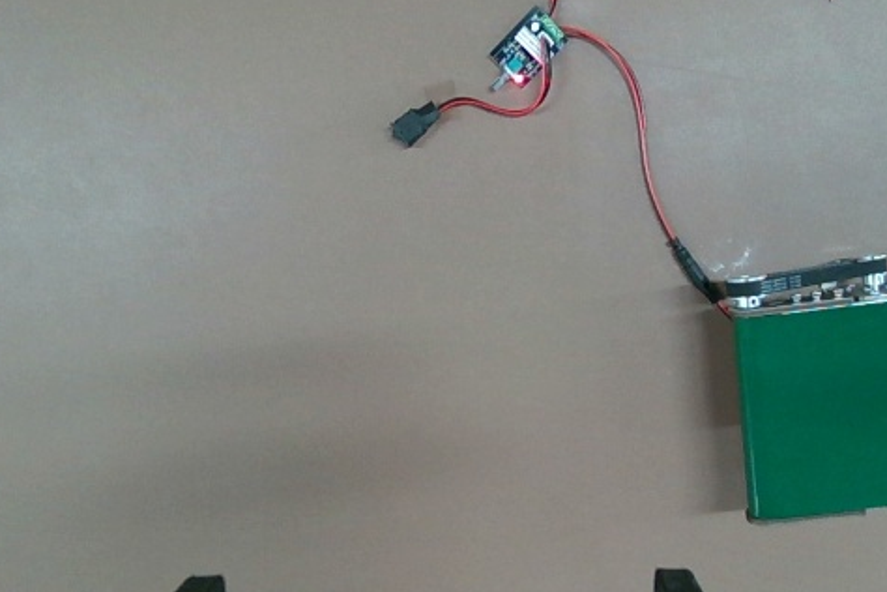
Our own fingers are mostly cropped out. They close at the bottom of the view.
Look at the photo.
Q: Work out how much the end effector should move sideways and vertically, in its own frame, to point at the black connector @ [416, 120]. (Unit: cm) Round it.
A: Move the gripper 5 cm left and 17 cm up.
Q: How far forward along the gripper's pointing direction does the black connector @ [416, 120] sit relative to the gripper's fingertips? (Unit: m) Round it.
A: It's 0.40 m.
